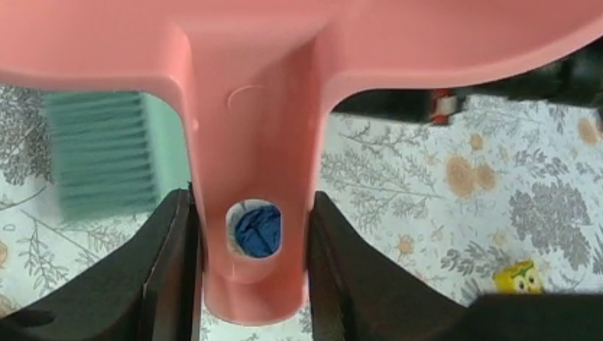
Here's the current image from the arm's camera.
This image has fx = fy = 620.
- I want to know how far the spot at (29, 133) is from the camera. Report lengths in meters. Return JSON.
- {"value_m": 0.407}
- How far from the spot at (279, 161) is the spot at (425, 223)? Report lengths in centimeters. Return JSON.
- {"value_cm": 50.6}
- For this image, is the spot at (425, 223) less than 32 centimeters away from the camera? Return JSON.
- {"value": false}
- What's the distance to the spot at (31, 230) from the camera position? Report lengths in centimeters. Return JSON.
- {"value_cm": 39.4}
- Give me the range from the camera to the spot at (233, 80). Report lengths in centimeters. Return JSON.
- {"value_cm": 11.3}
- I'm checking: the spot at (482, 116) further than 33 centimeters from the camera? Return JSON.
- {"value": true}
